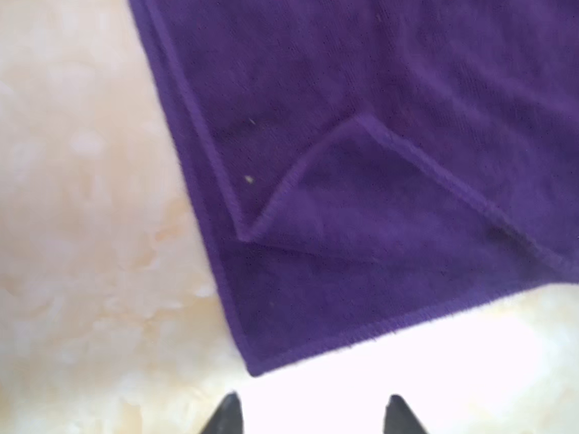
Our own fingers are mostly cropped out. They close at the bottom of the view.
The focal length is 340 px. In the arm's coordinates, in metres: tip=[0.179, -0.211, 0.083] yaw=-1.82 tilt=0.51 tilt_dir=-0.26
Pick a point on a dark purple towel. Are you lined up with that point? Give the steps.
Dark purple towel: at (415, 77)
Spot straight below the gripper: (305, 336)
Offset right in the picture ≈ 0.055 m
Offset up in the picture ≈ 0.119 m
Picture right, in the arm's axes = (cos(yaw), sin(yaw)) = (cos(-1.82), sin(-1.82)) = (-0.247, -0.969)
Picture up, in the arm's axes = (-sin(yaw), cos(yaw)) = (0.969, -0.247)
Move = offset right * picture right + offset up * picture up = 0.055 * (-0.247, -0.969) + 0.119 * (0.969, -0.247) = (0.102, -0.083) m
New position = tip + move = (0.179, -0.211) + (0.102, -0.083) = (0.281, -0.294) m
Length of the move = sqrt(0.102^2 + (-0.083)^2) = 0.132 m
Lined up (within 0.02 m)? 0.132 >= 0.02, so no
